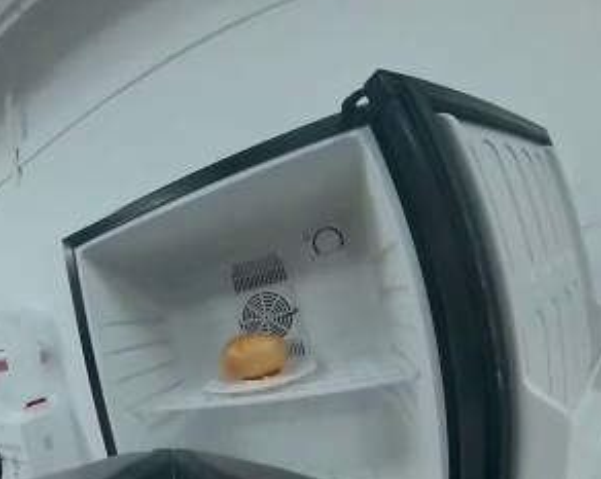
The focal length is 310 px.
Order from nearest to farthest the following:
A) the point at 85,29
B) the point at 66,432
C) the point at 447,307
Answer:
the point at 447,307 < the point at 66,432 < the point at 85,29

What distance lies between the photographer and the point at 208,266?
52.4cm

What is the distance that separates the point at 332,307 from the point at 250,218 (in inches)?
7.30

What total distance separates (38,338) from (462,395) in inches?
58.58

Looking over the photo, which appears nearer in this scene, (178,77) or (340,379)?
(340,379)

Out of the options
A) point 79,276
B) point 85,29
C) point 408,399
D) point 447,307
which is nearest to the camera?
point 447,307

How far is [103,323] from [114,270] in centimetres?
8.9

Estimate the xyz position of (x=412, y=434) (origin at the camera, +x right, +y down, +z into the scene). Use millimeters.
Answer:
(158, 235, 367)

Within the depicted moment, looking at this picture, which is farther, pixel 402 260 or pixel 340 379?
pixel 340 379

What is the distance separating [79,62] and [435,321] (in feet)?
5.875

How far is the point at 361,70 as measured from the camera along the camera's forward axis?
1.076 m

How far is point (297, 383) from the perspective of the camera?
1.152 feet

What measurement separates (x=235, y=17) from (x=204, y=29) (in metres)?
0.133

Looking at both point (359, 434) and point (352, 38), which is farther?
point (352, 38)

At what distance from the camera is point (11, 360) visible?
0.828 m

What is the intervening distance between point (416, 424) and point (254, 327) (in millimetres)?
272

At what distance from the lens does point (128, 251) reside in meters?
0.394

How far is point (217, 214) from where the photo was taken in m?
0.383

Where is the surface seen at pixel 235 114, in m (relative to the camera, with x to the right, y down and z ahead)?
(-0.208, -0.454, 1.101)

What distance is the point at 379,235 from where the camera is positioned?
1.211 feet

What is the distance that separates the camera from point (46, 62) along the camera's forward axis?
127.2cm

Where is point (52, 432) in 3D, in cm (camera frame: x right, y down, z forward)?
(-97.2, 80.1, 84.1)

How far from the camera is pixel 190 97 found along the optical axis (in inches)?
44.46
